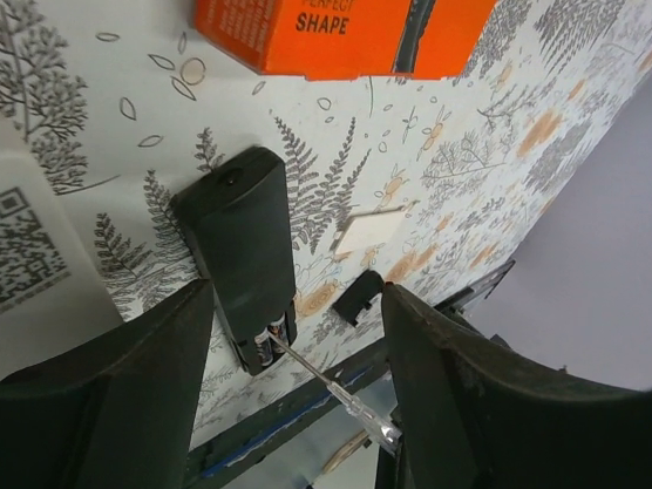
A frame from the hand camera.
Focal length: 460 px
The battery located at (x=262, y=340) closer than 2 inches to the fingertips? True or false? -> false
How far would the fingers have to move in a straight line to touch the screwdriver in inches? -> 5.5 inches
